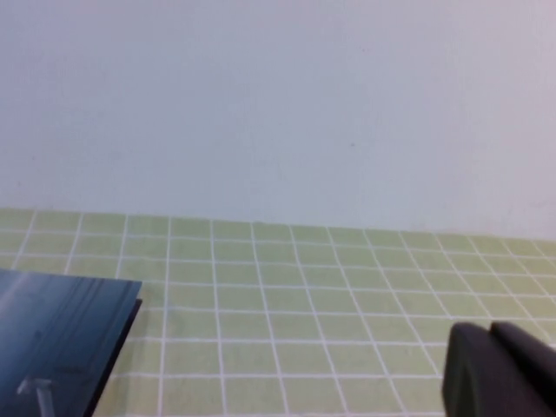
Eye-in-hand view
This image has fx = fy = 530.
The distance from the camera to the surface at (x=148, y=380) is 406 millimetres.
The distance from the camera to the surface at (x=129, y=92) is 533 millimetres.
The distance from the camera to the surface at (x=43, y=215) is 571 millimetres.
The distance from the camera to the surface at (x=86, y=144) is 556 millimetres.
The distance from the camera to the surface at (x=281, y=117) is 567 millimetres.
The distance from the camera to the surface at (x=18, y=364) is 375 millimetres.
